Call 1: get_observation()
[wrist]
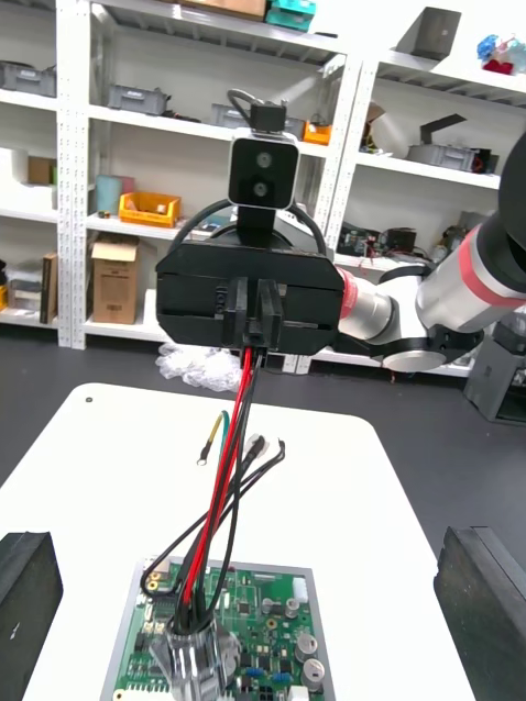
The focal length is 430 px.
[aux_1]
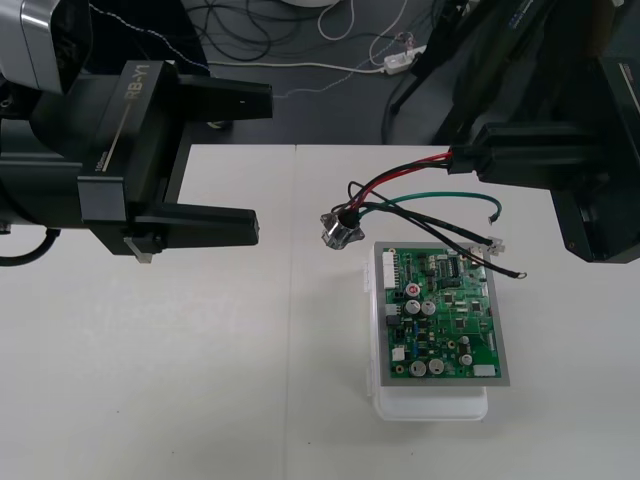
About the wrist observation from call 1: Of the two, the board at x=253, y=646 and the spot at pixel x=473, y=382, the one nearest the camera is the board at x=253, y=646.
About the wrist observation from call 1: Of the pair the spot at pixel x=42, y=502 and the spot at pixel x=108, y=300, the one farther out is the spot at pixel x=108, y=300.
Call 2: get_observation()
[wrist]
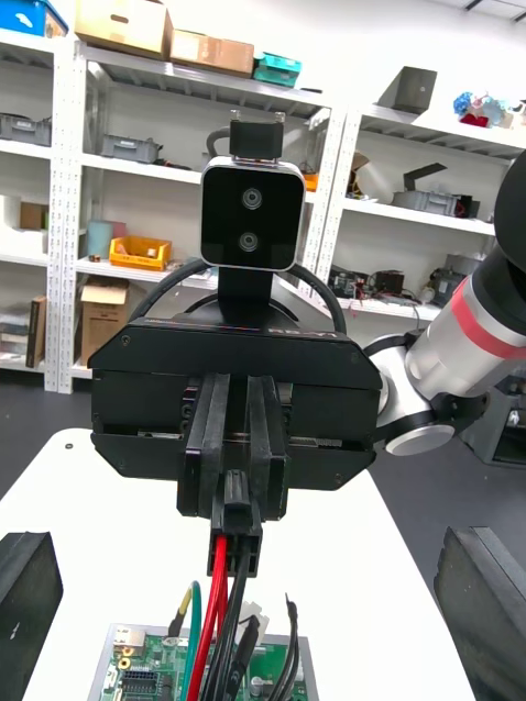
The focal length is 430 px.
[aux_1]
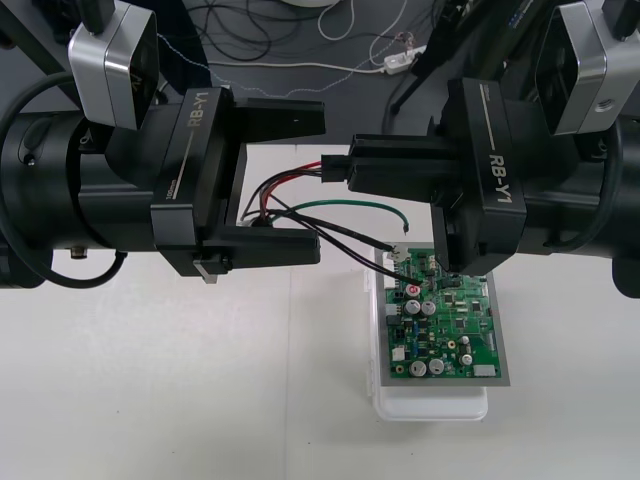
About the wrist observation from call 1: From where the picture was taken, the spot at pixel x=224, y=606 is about 1.4ft away.
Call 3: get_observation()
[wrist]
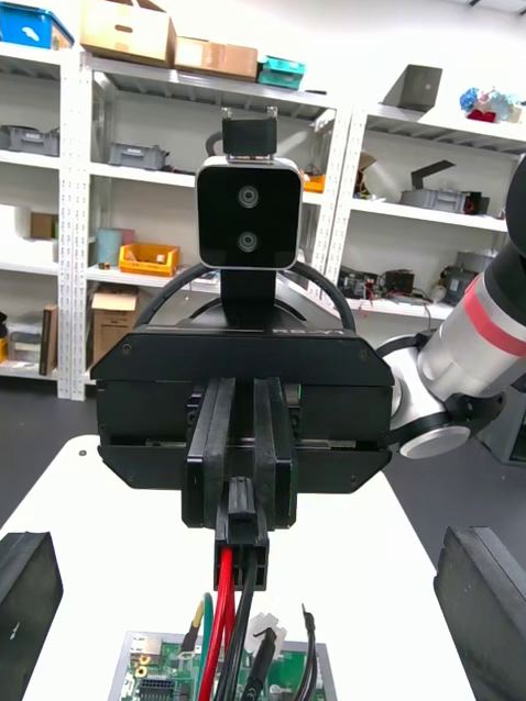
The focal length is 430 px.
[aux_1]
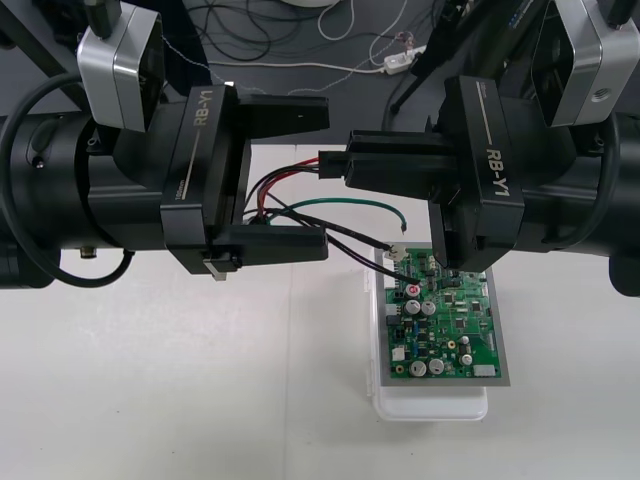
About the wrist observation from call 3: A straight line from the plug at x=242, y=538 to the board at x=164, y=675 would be 1.2ft long.
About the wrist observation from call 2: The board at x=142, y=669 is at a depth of 1.2ft.
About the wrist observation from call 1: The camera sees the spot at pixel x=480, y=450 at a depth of 8.4ft.
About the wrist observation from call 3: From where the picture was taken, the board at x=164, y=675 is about 1.2ft away.
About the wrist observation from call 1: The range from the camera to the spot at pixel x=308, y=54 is 8.0ft.
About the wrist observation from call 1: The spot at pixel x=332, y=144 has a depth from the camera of 8.1ft.
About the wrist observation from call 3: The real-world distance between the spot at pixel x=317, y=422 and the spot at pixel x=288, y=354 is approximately 0.1ft.
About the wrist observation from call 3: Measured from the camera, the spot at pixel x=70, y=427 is 7.9ft away.
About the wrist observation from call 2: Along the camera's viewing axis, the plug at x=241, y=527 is 0.3ft out.
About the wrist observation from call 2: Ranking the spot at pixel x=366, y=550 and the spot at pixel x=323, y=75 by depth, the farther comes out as the spot at pixel x=323, y=75.
